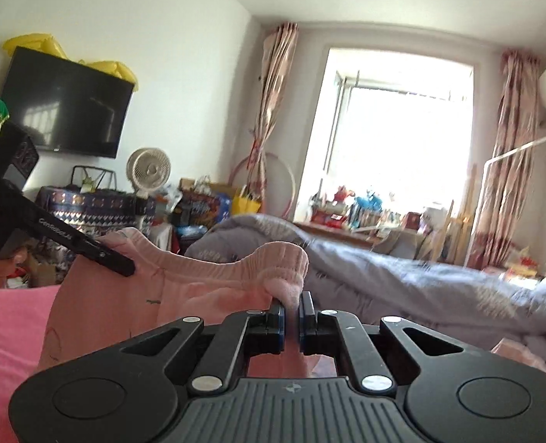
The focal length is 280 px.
**Question:** does the camera sit more than 3 feet from the point at [471, 173]
True or false?
**Answer:** true

**Question:** Give me the difference in range between the point at [313, 191] and the point at [446, 253], the first being farther. Use feet. No need to be exact. Say it as you would aloud.
**Answer:** three feet

**Question:** How far away from the viewer does the point at [206, 174] sit, in feet? No need to be exact. Say it as you would aloud.
**Answer:** nine feet

**Question:** Tell me the distance between the camera and the point at [300, 161]. Use feet. No need to be exact. Say it as you would aloud.
**Answer:** nine feet

**Question:** Using depth, how far is the point at [300, 161] from the point at [206, 174], in feet? No need to be exact. Say it as you would aloud.
**Answer:** three feet

